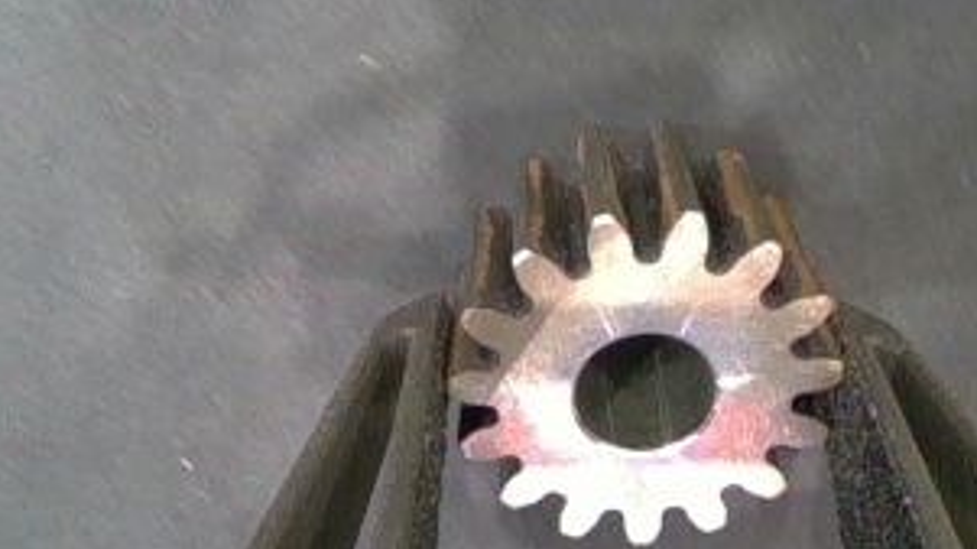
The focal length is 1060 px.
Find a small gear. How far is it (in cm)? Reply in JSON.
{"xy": [641, 378], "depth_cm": 11.8}
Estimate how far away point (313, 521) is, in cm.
8.9
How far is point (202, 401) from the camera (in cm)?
13.9
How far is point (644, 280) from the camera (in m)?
0.105
